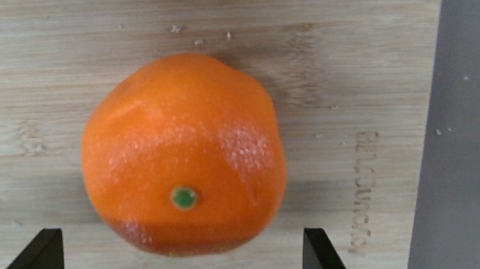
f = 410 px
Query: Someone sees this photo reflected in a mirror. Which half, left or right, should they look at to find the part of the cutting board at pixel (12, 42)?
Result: right
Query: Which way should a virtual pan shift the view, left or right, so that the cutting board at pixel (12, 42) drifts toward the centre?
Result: left
